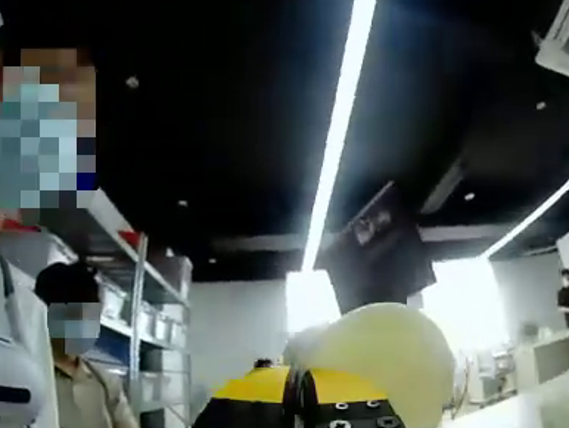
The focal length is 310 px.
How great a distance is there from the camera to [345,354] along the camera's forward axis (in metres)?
0.111

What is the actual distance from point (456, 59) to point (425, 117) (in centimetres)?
71.7

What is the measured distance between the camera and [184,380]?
3.270 meters

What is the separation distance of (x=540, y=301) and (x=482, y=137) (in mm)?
3934

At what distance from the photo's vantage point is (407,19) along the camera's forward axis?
1.861 m

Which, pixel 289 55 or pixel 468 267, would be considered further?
pixel 468 267

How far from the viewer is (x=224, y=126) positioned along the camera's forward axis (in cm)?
273.4

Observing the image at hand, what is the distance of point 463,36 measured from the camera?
188.5cm

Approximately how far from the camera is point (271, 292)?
5527mm

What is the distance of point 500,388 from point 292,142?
4.486 m

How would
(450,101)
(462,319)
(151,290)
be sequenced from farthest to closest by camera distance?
(462,319) > (151,290) > (450,101)

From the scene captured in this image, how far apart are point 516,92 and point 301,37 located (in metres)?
2.142

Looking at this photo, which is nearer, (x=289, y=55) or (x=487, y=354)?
(x=289, y=55)

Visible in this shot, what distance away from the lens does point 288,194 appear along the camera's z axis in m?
3.652

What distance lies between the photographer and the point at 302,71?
7.484 feet

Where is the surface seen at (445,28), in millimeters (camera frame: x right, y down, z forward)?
(1228, -1450, 1866)

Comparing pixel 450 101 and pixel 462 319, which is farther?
pixel 462 319

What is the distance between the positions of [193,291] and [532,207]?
623.5 centimetres

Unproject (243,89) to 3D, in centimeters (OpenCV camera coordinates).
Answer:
(-33.4, -102.1, 240.2)

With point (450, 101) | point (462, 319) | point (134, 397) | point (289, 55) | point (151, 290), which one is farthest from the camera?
point (462, 319)

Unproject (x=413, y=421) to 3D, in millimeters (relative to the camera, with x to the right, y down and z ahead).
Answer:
(51, 83, 97)

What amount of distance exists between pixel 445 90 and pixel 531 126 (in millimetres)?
1322

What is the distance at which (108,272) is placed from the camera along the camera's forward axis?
8.114 ft
